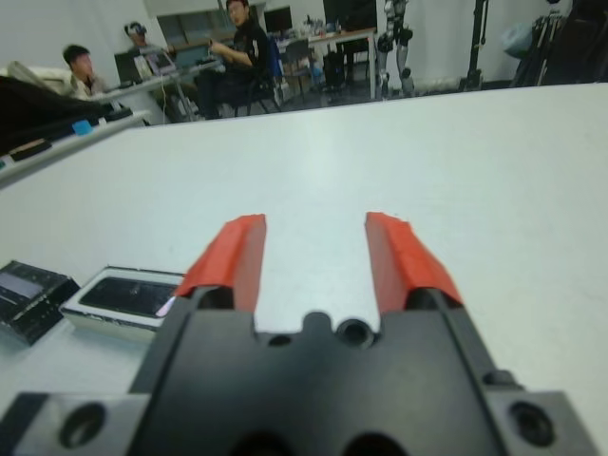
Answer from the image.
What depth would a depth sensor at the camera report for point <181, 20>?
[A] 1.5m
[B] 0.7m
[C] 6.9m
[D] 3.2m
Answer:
D
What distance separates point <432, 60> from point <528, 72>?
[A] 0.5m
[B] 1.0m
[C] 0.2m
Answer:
B
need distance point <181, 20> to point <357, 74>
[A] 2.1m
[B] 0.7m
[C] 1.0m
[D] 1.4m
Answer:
A
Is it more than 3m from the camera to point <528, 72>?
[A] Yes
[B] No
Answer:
B
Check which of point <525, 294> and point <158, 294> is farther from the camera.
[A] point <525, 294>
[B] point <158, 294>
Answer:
B
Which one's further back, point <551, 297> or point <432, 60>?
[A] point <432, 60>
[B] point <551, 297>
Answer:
A
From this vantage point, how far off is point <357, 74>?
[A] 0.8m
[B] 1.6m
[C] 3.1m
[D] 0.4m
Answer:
C
